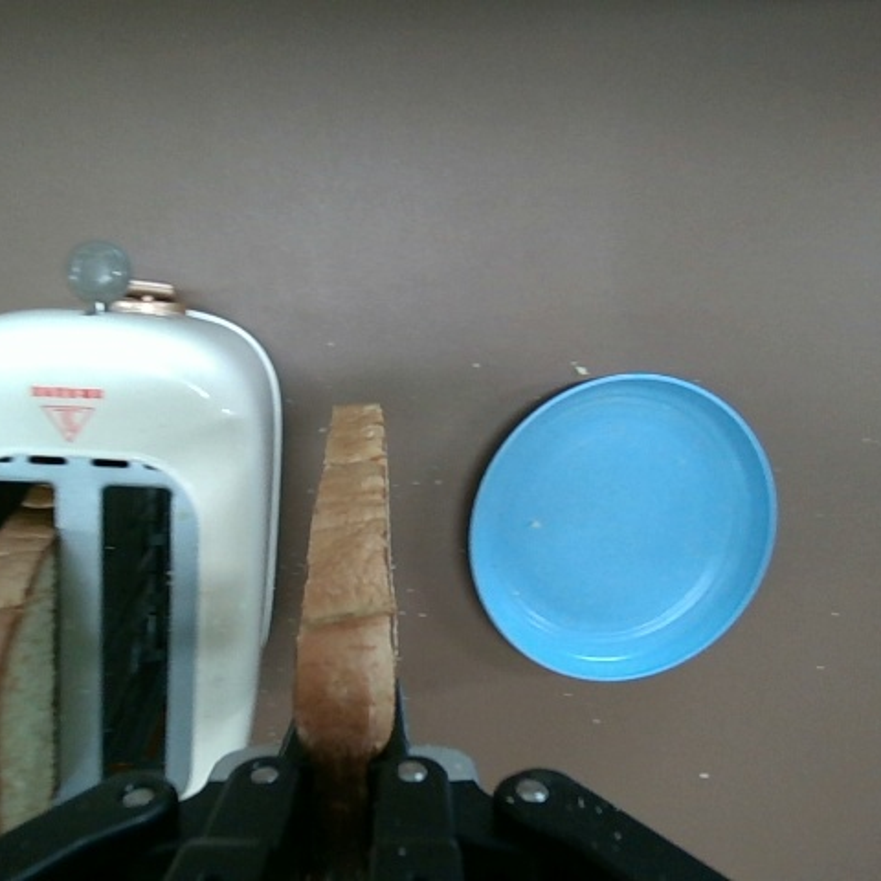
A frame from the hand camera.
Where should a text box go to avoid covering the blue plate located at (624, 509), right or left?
Left
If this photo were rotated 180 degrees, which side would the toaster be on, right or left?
Right
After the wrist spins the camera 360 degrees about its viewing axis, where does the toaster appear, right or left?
Left
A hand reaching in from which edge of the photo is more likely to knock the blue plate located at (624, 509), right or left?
Right
